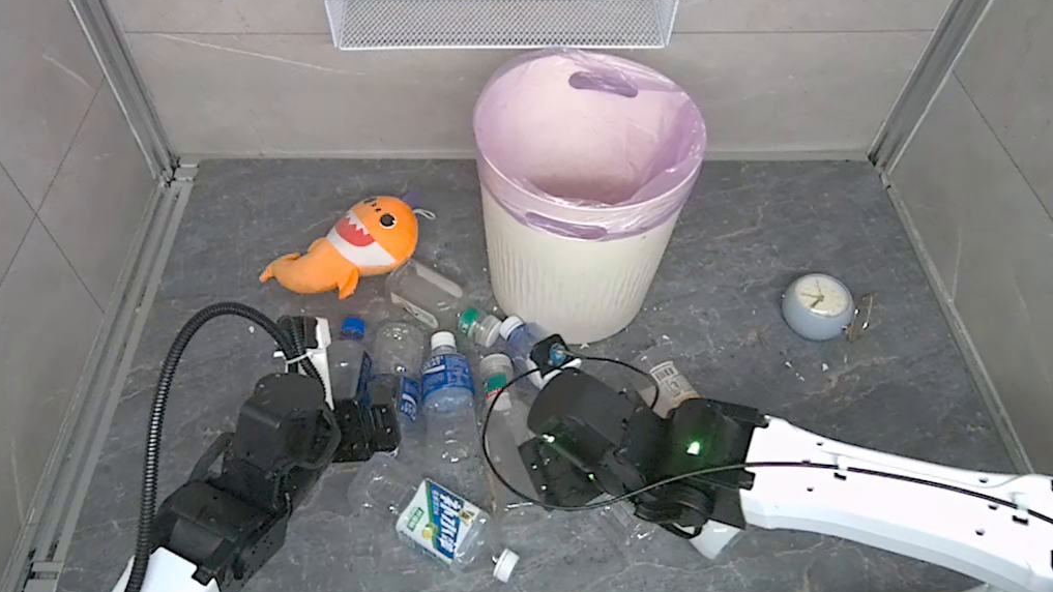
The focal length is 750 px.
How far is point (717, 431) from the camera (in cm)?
53.9
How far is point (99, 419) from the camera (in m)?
0.969
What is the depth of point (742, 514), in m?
0.521
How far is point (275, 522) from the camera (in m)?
0.582
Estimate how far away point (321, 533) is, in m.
0.860
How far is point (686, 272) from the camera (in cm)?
109.0
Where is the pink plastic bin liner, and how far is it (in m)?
(584, 143), 1.014 m
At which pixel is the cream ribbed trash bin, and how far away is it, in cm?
(579, 287), 88.8 cm
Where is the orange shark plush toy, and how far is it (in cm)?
(375, 234), 102.1 cm
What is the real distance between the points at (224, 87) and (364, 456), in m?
0.675
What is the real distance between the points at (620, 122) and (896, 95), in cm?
50.4
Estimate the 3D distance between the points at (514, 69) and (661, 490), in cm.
53.8
